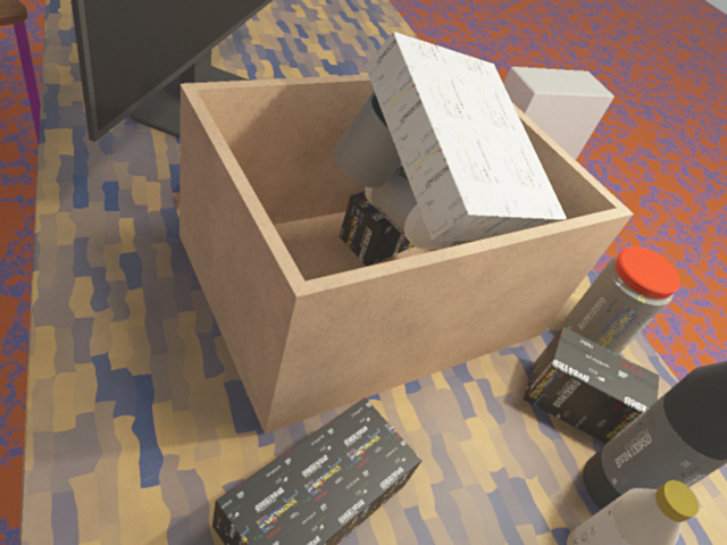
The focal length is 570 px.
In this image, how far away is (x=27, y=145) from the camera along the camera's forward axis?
176.4 centimetres

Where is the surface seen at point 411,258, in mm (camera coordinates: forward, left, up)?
(490, -41, 12)

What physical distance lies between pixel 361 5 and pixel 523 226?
1.019 m

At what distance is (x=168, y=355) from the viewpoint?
62.0cm

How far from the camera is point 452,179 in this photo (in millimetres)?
532

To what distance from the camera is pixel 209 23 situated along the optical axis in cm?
85.3

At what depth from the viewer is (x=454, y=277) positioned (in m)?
0.531

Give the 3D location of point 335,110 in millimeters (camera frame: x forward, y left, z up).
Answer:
(698, 34, 198)

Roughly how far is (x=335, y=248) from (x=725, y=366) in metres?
0.473

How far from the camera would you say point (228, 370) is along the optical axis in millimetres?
625

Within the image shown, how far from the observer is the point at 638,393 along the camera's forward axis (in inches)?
25.27

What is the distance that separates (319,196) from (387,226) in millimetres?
120

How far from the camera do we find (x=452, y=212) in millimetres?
534

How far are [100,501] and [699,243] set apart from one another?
7.834 feet

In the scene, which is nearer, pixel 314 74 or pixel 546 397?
pixel 546 397

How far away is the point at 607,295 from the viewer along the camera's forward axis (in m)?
0.708

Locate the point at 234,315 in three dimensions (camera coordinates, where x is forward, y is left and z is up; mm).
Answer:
(591, 134, -44)

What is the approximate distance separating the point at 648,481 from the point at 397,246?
1.338 feet

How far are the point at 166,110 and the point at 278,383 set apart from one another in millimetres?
579
